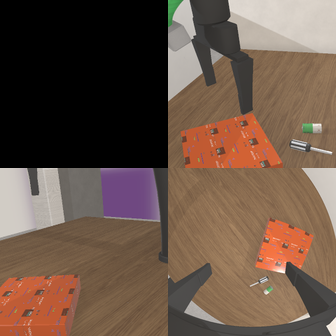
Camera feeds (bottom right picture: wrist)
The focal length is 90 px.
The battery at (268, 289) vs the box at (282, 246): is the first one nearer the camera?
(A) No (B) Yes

(A) No

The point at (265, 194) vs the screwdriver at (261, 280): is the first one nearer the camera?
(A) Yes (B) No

(A) Yes

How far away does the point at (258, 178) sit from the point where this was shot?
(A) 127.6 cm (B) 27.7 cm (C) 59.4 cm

(B) 27.7 cm

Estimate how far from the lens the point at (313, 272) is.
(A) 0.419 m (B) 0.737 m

(A) 0.419 m

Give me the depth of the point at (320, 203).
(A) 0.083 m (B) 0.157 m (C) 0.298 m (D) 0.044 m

(C) 0.298 m

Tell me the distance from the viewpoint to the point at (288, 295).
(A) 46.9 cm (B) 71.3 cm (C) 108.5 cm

(A) 46.9 cm

